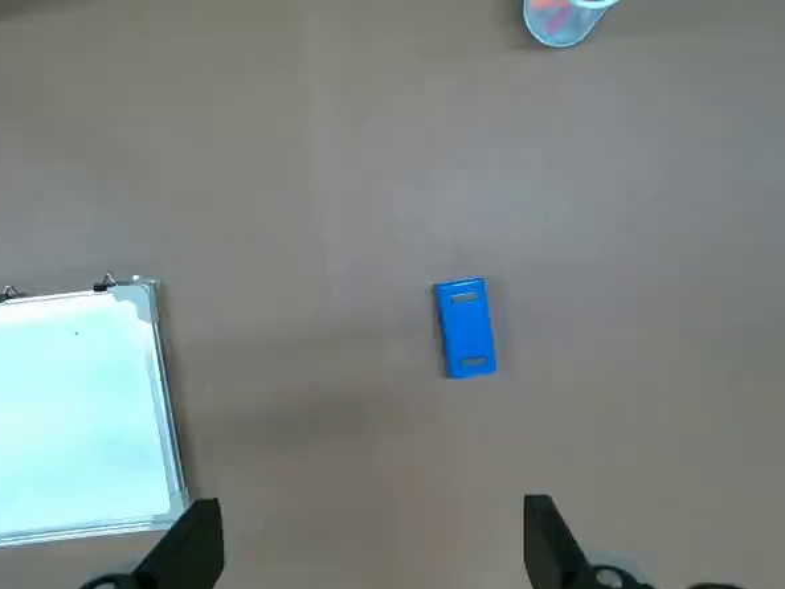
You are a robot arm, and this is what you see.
Work out how far the gripper fingertips are from the blue rectangular eraser block seen at [461, 298]. (in centimeters) No need to be exact. Reply in plain English.
Answer:
Distance from the fingertips to the blue rectangular eraser block seen at [461, 298]: 42 centimetres.
